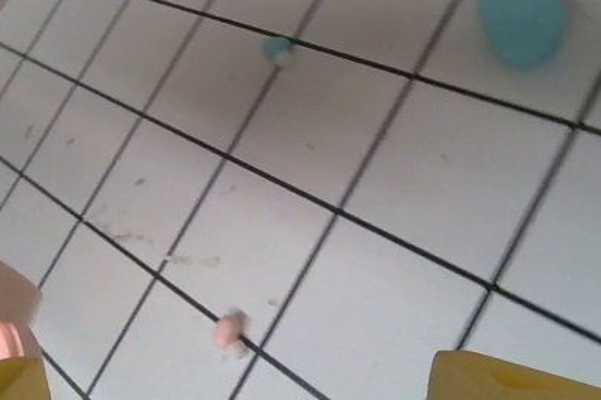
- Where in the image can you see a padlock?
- I don't see a padlock.
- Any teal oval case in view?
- yes
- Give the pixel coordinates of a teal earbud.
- (276, 50)
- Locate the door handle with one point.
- I'd need a view that shows the door handle, and this one doesn't.
